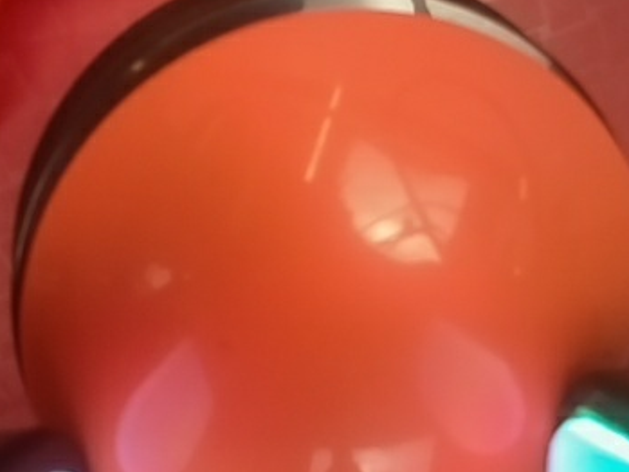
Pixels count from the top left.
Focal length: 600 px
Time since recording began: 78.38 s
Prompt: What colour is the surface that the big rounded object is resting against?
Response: Red or pinkish red

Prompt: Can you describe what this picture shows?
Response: A close-up of a large, shiny orange rounded object with a dark rim against a reddish background, with a glowing turquoise patch at the lower right.

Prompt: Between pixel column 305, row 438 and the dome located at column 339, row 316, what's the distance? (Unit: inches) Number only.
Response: 0.5

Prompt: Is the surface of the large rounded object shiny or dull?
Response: It is shiny, with bright reflections showing on it.

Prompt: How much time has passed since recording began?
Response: 78.38 seconds

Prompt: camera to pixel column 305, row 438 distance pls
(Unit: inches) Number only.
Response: 2.3

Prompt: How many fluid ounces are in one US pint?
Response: 16 fluid ounces

